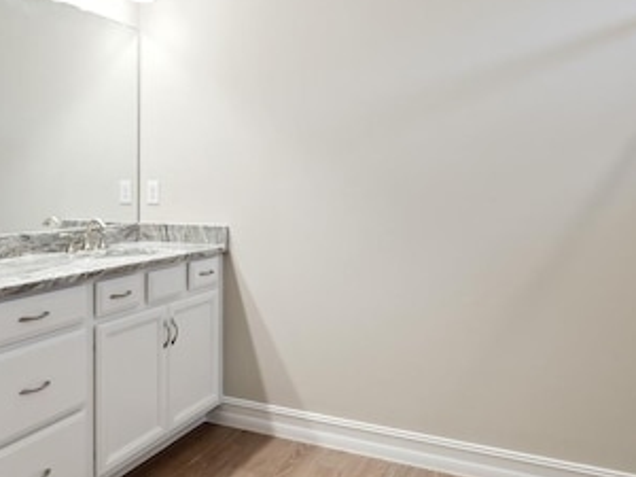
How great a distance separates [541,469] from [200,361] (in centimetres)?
144

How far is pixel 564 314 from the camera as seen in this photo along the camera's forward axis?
2.37 m

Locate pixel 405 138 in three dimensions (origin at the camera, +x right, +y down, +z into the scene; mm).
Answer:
(361, -432, 2496)

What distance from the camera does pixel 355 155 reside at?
2.58 metres

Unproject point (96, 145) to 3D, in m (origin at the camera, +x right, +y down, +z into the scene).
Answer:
(-1.10, -0.47, 2.76)

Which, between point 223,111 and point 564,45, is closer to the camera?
point 564,45

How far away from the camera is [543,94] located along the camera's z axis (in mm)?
2298

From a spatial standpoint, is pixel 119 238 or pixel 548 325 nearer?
pixel 548 325

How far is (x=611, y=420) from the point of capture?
7.71 feet

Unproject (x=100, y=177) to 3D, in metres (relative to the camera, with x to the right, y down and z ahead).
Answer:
(-1.08, -0.31, 2.78)

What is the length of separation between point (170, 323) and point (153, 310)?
13 cm

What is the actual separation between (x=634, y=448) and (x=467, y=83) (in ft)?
4.85

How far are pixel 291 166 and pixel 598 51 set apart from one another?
1299 mm

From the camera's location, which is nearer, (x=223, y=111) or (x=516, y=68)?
(x=516, y=68)

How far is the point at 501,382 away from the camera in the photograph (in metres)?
2.47

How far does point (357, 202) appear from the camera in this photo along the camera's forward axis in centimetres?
260

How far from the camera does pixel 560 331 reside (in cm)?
238

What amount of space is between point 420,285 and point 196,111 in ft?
4.46

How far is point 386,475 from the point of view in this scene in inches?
99.3

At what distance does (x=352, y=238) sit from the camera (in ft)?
8.61

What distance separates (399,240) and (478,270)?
13.1 inches
